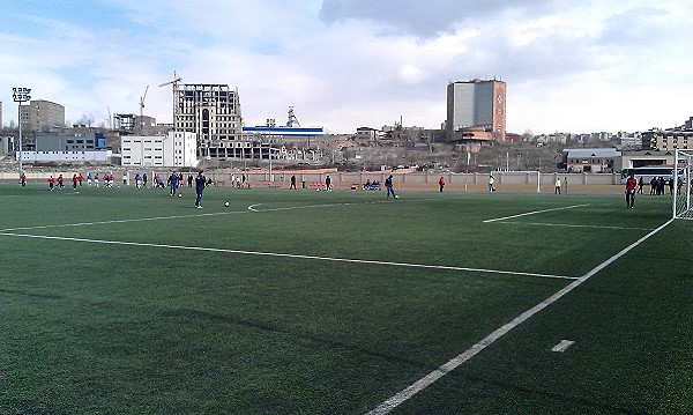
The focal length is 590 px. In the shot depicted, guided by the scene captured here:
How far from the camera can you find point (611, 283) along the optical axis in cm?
976

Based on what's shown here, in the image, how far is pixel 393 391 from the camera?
16.0 feet

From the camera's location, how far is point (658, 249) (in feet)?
47.3

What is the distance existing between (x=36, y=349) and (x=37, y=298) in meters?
2.67

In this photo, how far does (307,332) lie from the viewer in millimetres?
6703

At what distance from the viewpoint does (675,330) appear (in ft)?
22.4

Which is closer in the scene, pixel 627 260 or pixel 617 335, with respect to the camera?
pixel 617 335

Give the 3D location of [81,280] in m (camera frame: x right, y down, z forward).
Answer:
(-4.41, 1.21, 9.76)

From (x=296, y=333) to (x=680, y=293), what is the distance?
242 inches

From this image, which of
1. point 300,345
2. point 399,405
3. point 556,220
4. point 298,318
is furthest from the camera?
point 556,220

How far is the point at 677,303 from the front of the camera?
8.26 m

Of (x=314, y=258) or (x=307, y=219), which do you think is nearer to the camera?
(x=314, y=258)

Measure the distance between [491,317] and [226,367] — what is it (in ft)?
11.7

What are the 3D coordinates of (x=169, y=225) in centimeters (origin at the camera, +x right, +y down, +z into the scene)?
(-608, 63, 2009)

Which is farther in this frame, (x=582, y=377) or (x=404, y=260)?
(x=404, y=260)

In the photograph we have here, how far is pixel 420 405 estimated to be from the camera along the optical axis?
15.1ft

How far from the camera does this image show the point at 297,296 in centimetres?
866

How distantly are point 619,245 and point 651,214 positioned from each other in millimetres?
14269

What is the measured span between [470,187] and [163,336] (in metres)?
65.5

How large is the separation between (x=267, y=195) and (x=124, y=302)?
130 ft

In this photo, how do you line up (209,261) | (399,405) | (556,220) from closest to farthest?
(399,405), (209,261), (556,220)

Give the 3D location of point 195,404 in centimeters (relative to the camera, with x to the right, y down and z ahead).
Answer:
(-118, 154, 458)

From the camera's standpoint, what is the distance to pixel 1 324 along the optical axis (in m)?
6.87
